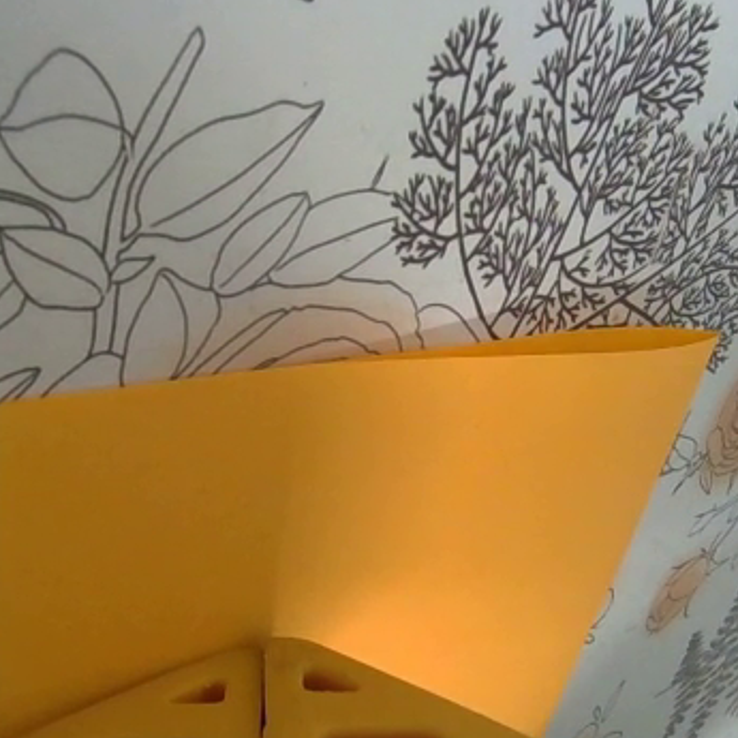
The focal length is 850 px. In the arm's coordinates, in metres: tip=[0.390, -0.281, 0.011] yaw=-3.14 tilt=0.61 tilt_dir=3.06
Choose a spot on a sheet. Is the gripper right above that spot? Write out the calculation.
Sheet: pixel (319, 501)
Spot straight below the gripper: (255, 677)
Error right in the image ≈ 0.007 m
Error up in the image ≈ 0.022 m
Image right, in the arm's axes = (cos(yaw), sin(yaw)) = (cos(-3.14), sin(-3.14)) = (-1.000, -0.002)
Image up, in the arm's axes = (-sin(yaw), cos(yaw)) = (0.002, -1.000)
Move = error right × image right + error up × image up = 0.007 × (-1.000, -0.002) + 0.022 × (0.002, -1.000) = (-0.007, -0.022) m
Target = tip + move = (0.390, -0.281) + (-0.007, -0.022) = (0.383, -0.303) m
Distance to move = √((-0.007)² + (-0.022)²) = 0.023 m
Lined up (within 0.02 m)? 0.023 ≥ 0.02, so no
